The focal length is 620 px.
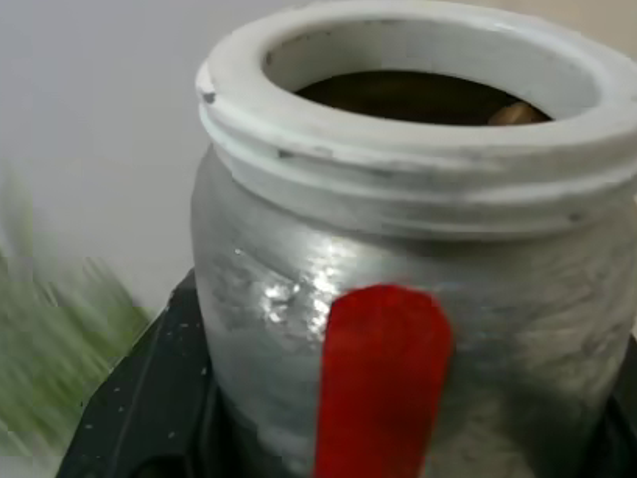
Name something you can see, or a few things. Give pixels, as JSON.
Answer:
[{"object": "jar", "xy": [418, 327]}]

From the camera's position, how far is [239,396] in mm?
62

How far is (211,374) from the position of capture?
0.216 feet

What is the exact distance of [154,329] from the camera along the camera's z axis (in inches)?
2.82

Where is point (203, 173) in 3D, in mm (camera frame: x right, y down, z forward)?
(-12, -7, 64)

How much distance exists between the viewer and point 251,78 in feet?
0.197

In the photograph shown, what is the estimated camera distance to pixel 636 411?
0.063 metres

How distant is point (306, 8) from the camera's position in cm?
6.9

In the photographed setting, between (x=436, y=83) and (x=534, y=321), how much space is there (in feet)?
0.104

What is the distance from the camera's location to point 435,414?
5.6 cm

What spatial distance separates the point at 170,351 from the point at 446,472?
0.104 ft

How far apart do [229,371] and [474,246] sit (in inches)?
1.06

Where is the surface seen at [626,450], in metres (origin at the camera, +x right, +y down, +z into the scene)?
(0.031, 0.021, 0.061)

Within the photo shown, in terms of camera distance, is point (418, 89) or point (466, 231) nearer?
point (466, 231)

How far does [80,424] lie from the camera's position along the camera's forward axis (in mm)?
62
